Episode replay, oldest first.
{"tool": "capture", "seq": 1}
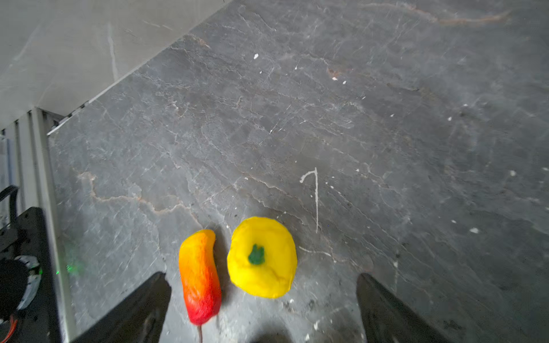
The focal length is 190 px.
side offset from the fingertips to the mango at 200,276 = left: 61 millimeters
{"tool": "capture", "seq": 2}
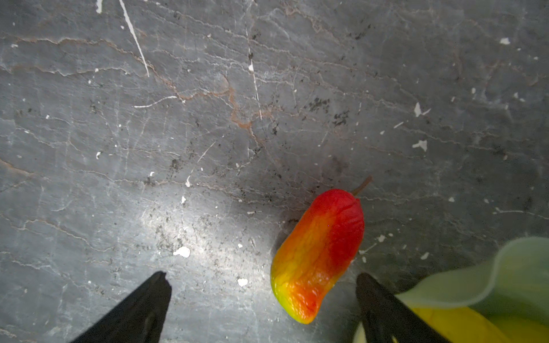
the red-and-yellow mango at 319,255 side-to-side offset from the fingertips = right: 35 millimeters
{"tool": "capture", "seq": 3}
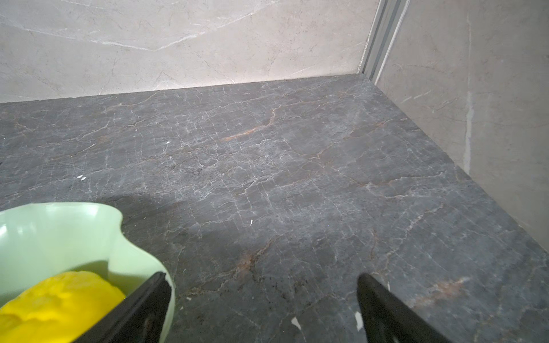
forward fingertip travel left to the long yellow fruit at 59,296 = 9 millimeters
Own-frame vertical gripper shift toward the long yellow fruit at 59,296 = down
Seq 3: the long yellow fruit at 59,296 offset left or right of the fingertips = left: 118 millimeters
